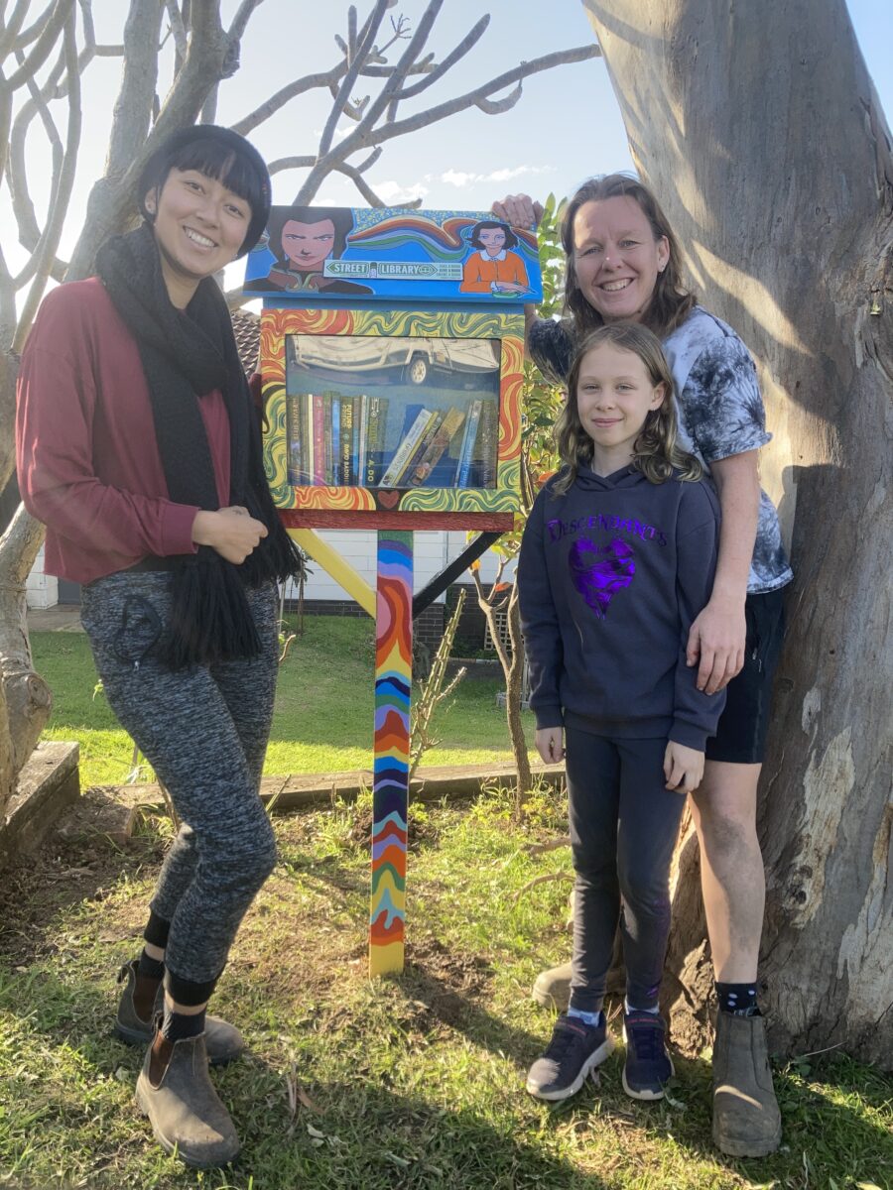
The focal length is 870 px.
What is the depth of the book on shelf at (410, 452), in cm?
243.0
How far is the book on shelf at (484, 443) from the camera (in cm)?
244.5
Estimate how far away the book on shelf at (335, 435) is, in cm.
240.2
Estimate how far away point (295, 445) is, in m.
2.367
